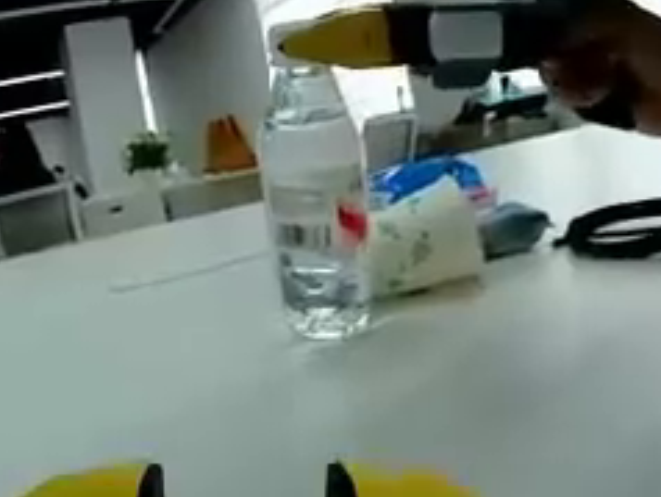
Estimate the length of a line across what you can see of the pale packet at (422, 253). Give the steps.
Real size ≈ 6.5 cm
Edges: (409, 198), (431, 287)
Size in pixels = sqrt((431 - 409)^2 + (287 - 198)^2) = 92 px
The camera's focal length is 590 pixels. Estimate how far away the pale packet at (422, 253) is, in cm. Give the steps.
Depth = focal length * real size / size in pixels = 590 * 6.5 / 92 = 41.7 cm
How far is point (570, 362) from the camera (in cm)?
24.9
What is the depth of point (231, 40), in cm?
541.2
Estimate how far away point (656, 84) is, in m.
0.24
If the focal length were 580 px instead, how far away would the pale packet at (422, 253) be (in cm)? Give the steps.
Depth = focal length * real size / size in pixels = 580 * 6.5 / 92 = 41.0 cm
